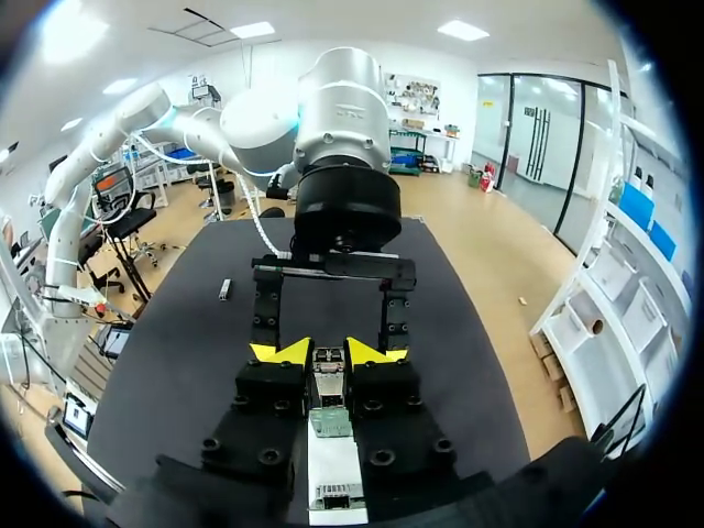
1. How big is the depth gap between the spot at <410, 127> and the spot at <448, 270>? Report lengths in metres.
3.09
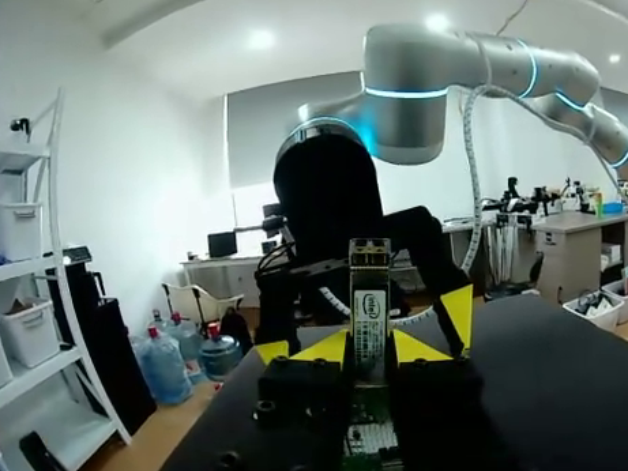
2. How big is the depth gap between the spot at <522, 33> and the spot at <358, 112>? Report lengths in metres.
1.35
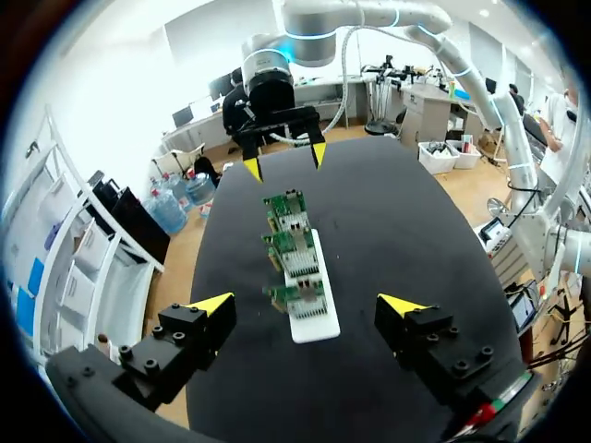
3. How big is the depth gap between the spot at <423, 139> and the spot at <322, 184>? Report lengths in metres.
1.07
